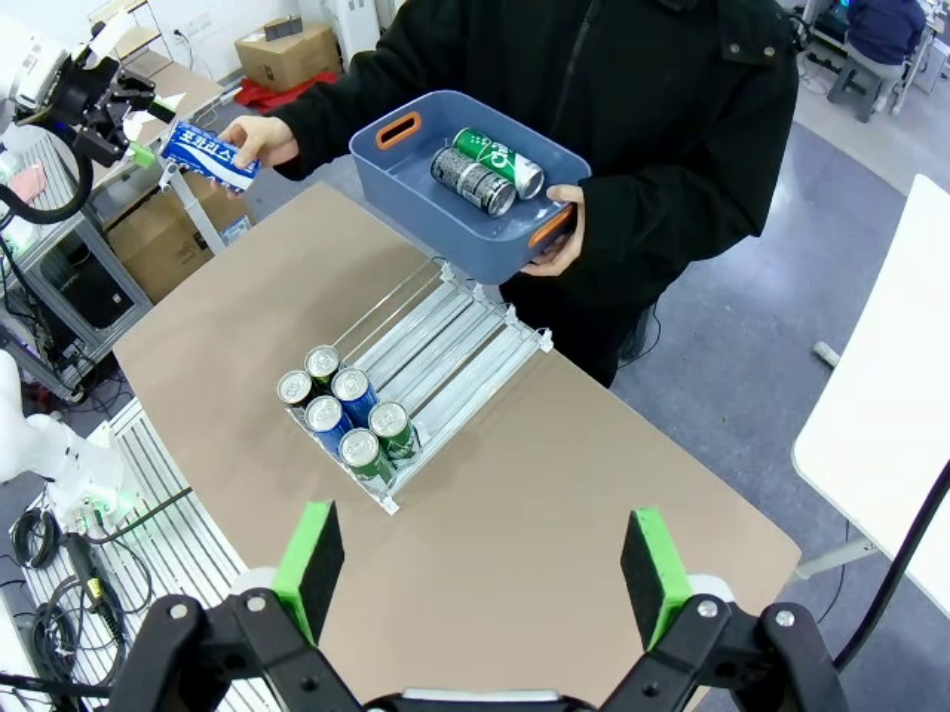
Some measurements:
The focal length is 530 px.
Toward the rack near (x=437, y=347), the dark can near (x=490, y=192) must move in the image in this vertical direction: down.
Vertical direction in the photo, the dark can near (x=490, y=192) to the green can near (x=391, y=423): down.
